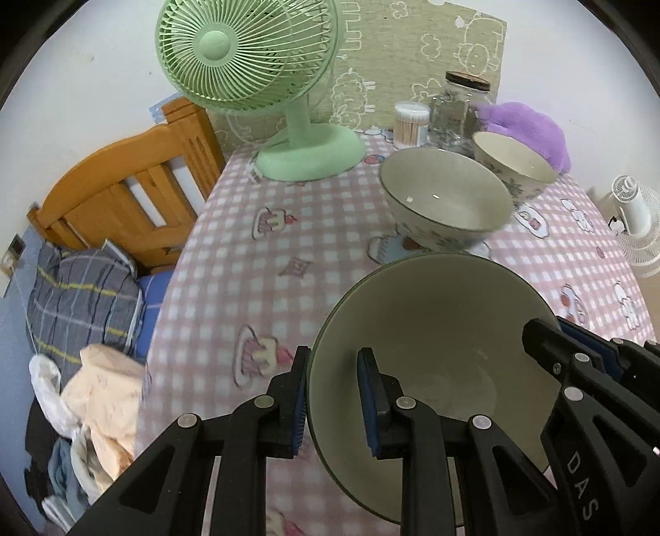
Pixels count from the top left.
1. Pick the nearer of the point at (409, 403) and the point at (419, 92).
Pretty sure it's the point at (409, 403).
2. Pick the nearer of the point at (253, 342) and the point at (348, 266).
Pretty sure it's the point at (253, 342).
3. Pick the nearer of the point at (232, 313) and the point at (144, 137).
Pretty sure it's the point at (232, 313).
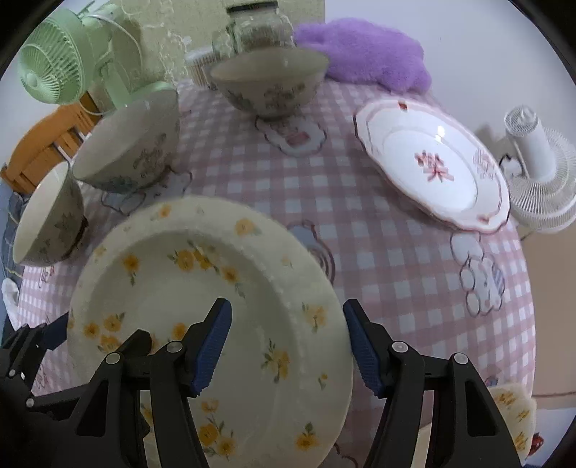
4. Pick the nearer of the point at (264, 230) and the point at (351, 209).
Pretty sure it's the point at (264, 230).
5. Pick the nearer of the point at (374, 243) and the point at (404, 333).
Pretty sure it's the point at (404, 333).
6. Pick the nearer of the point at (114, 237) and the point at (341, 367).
Pretty sure it's the point at (341, 367).
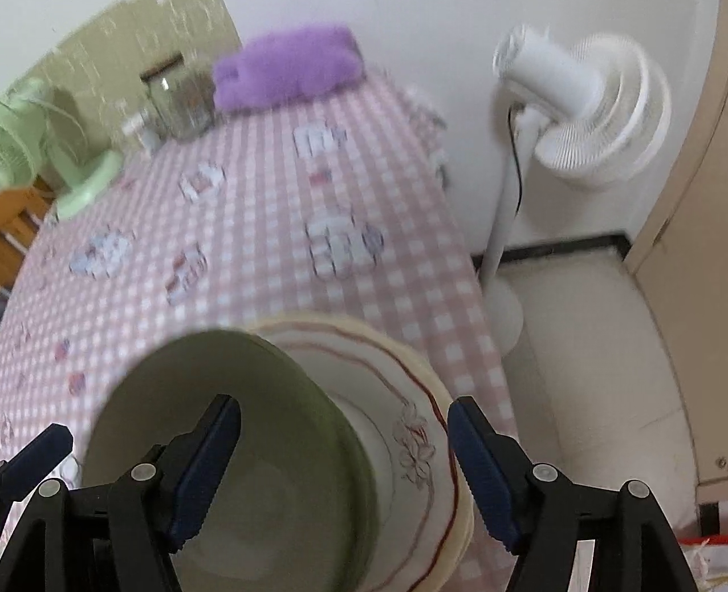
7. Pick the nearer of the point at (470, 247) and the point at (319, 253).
Pretty sure it's the point at (319, 253).
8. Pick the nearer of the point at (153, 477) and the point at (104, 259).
Pretty sure it's the point at (153, 477).
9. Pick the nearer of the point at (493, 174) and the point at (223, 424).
Pretty sure it's the point at (223, 424).
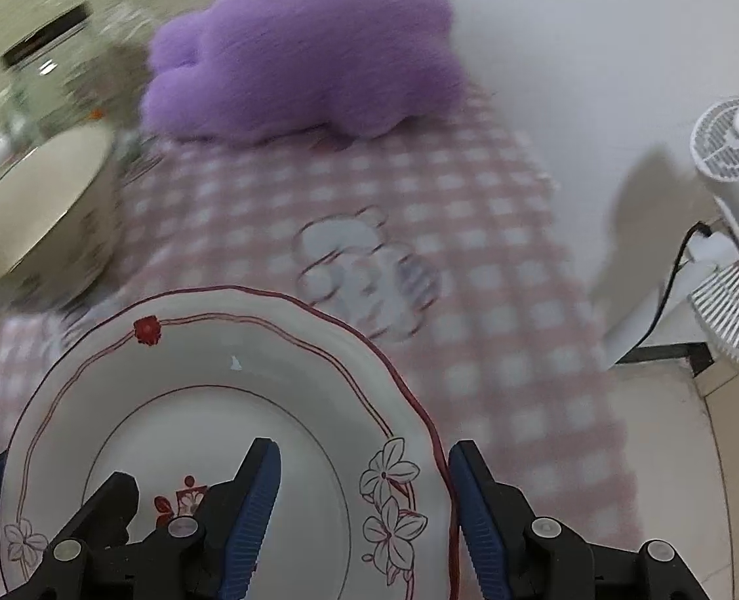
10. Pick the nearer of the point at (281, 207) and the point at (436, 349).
Pretty sure it's the point at (436, 349).
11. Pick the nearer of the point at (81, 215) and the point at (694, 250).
Pretty sure it's the point at (81, 215).
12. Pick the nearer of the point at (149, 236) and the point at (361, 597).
Pretty sure it's the point at (361, 597).
